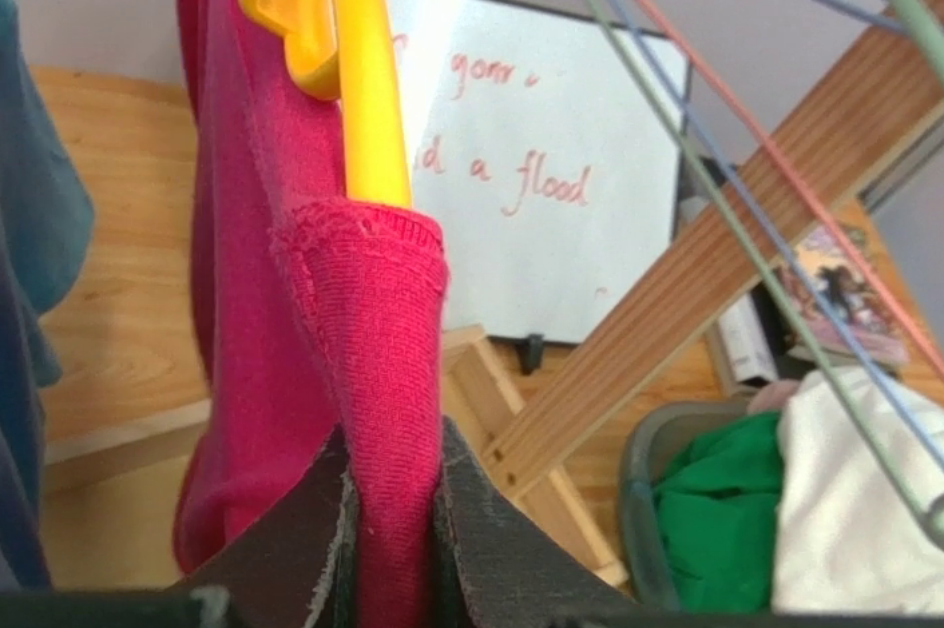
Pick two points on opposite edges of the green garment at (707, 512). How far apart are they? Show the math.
Real span: about 8.4 cm
Edge pixels: (657, 512), (776, 512)
Apparent span = 776 - 657 = 119 px
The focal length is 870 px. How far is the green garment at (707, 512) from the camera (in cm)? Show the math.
Depth = focal length * real span / apparent span = 870 * 8.4 / 119 = 61.4 cm
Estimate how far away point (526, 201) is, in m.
0.77
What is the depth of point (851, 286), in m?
0.95
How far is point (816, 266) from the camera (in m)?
0.96
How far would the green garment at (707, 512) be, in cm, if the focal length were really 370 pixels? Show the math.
Depth = focal length * real span / apparent span = 370 * 8.4 / 119 = 26.1 cm
